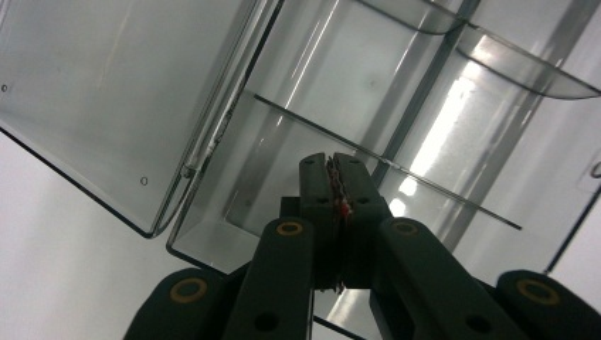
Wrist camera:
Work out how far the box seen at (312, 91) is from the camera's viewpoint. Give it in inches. 5.5 in
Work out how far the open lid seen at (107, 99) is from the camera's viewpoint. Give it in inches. 5.7 in
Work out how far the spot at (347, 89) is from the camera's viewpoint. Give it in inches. 5.5 in
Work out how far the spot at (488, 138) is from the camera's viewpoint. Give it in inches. 5.6 in
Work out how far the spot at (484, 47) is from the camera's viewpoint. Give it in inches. 4.9 in
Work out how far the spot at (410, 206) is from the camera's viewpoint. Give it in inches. 5.8 in
